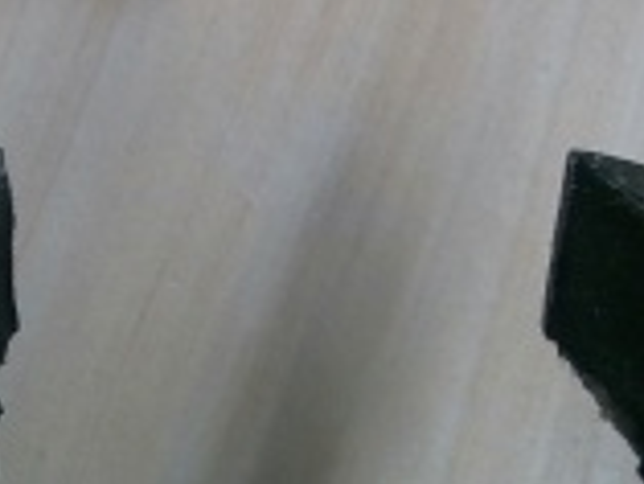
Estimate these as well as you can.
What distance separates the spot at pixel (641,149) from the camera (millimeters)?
About 168 mm
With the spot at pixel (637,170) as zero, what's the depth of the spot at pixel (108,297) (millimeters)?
About 61 mm
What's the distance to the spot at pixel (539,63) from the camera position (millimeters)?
About 169 mm
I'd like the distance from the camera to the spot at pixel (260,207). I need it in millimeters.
About 163 mm
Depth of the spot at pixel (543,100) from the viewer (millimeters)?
About 168 mm
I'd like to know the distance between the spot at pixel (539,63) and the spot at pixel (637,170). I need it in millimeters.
About 75 mm
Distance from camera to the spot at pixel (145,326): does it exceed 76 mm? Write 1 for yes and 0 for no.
1
